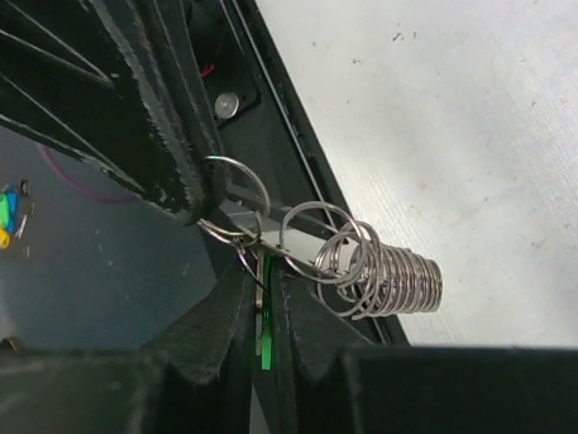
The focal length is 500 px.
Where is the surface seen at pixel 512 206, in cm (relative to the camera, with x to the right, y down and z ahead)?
(17.6, -0.8, 39.5)

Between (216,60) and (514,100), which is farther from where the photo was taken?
(216,60)

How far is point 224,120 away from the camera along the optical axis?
524mm

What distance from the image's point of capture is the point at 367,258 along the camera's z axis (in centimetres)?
15.2

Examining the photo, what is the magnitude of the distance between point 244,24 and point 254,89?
0.080 metres

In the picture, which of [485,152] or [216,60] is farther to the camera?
[216,60]

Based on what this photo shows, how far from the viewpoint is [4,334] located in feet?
2.216

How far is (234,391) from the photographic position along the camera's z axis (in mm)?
68

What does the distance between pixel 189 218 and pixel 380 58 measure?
0.382 m

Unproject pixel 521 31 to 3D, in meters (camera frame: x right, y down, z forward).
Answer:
(0.189, -0.151, 0.404)

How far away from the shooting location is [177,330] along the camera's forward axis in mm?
87

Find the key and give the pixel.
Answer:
[264, 332]

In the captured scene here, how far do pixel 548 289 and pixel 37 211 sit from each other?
2.012ft

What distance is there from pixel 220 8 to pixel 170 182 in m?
0.476

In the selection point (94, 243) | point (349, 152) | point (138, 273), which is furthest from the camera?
point (94, 243)

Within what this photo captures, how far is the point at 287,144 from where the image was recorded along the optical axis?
0.494 metres

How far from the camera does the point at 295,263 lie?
13.1 centimetres

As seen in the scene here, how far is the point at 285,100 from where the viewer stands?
0.502 meters
